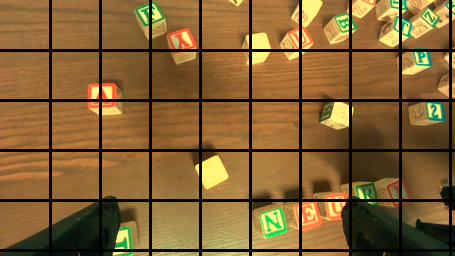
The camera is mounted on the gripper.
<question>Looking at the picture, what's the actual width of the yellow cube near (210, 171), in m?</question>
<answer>0.030 m</answer>
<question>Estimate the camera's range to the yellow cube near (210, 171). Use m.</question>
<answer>0.270 m</answer>
